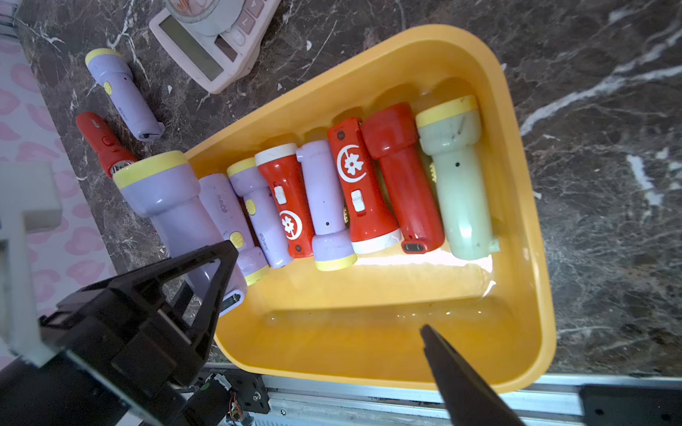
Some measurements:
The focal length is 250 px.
The depth of the box at (374, 333) is 270 mm.
In this photo, of the pink calculator at (204, 51) and the pale green flashlight at (456, 187), the more distant one is the pink calculator.
Point (606, 64) appears at a camera distance of 199 mm.
The z-distance from the camera to point (427, 161) is 226 mm.
The estimated depth of point (475, 314) from the camera is 239 mm.
The scene depth at point (608, 56) is 198 mm.
From where the picture was taken, point (518, 59) is about 216 mm away.
